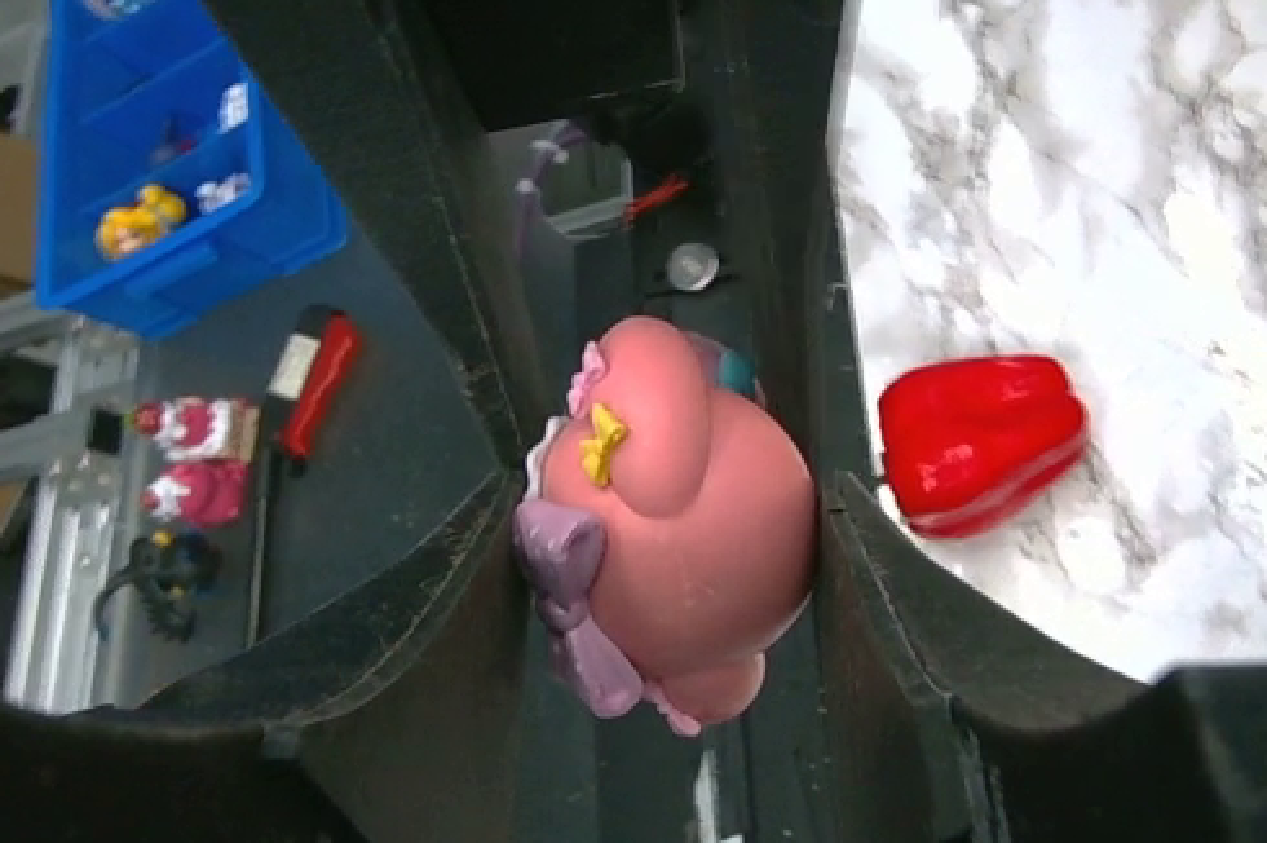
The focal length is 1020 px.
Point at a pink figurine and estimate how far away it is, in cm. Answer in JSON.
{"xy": [200, 495], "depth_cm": 63.0}
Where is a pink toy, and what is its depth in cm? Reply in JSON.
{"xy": [665, 521], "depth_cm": 12.4}
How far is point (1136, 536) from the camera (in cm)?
44.6
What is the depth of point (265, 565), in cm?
62.8
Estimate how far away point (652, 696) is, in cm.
13.6
